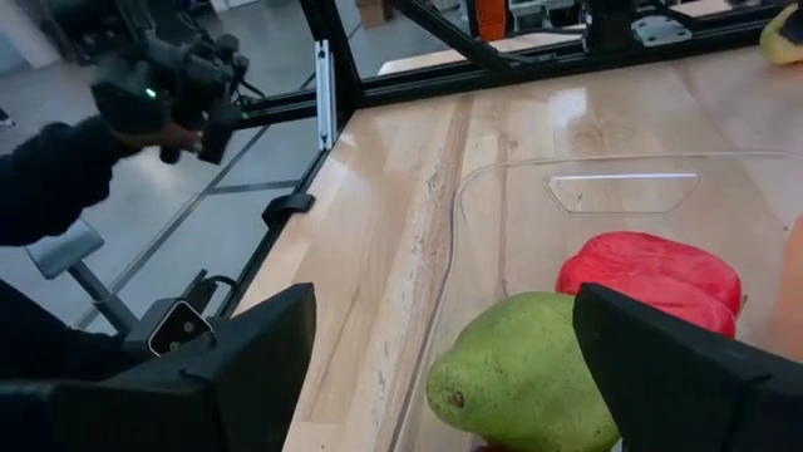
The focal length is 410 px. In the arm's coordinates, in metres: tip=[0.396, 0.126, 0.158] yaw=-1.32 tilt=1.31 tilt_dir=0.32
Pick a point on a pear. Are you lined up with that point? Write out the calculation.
Pear: at (527, 369)
Going straight down, the gripper lands at: (484, 425)
Error right in the image ≈ 0.019 m
Error up in the image ≈ 0.016 m
Image right, in the arm's axes = (cos(yaw), sin(yaw)) = (cos(-1.32), sin(-1.32)) = (0.248, -0.969)
Image up, in the arm's axes = (-sin(yaw), cos(yaw)) = (0.969, 0.248)
Move = error right * image right + error up * image up = 0.019 * (0.248, -0.969) + 0.016 * (0.969, 0.248) = (0.020, -0.014) m
Goal = tip + move = (0.396, 0.126) + (0.020, -0.014) = (0.416, 0.112) m
Distance to move = sqrt(0.020^2 + (-0.014)^2) = 0.024 m
Lined up (within 0.02 m)? 0.024 >= 0.02, so no
